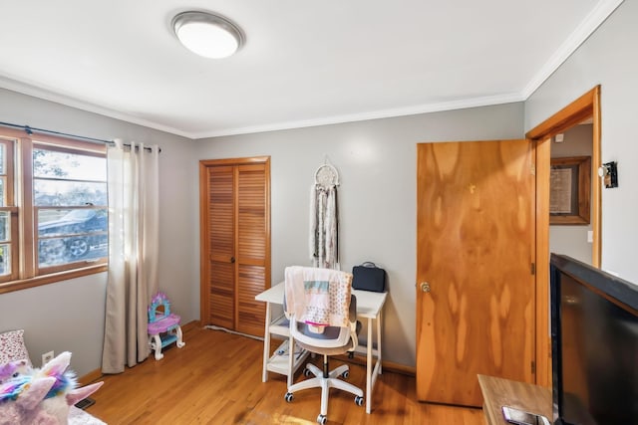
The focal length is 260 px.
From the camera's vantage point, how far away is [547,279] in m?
1.89

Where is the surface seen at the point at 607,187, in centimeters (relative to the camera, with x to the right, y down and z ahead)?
(119, -10, 109)

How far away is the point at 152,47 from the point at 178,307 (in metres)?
2.79

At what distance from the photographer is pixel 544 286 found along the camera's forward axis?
6.26 feet

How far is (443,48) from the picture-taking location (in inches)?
56.7

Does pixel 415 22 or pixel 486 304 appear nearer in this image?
pixel 415 22

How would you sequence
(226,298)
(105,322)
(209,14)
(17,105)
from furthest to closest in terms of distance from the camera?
1. (226,298)
2. (105,322)
3. (17,105)
4. (209,14)

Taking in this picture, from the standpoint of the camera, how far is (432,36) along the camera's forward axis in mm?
1331

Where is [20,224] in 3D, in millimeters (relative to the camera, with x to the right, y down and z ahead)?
(-2170, 87, 1922)

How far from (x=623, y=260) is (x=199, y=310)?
370 centimetres

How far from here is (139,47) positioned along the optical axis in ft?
4.66

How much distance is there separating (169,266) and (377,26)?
3.08 metres

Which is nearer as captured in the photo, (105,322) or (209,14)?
(209,14)

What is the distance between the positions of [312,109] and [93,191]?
212 cm

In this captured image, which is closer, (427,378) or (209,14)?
(209,14)

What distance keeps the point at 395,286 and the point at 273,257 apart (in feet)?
4.32

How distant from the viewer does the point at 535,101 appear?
185cm

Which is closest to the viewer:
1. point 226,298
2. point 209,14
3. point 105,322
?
point 209,14

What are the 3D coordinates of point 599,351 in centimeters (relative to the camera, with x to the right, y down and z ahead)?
(75, 37, 71)

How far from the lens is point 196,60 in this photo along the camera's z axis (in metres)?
1.55

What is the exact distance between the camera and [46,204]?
2078 millimetres

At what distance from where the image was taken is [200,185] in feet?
10.8

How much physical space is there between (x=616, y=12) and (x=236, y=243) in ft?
10.6
